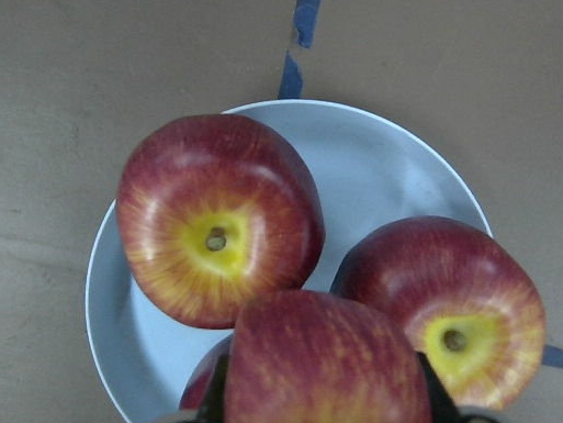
The estimated depth of the spot at 527,37 from the camera is 22 centimeters.
Ranking the spot at 96,386 and the spot at 295,155 by depth, the farther comes out as the spot at 96,386.
The distance from the spot at 96,386 to the spot at 413,314 is 16 centimeters.
The depth of the spot at 514,197 is 24 centimeters.
The front-to-back separation from the spot at 251,320 back to the spot at 413,314 is 4 centimeters.
The distance between the lens and the spot at 507,189 is 24 centimeters.
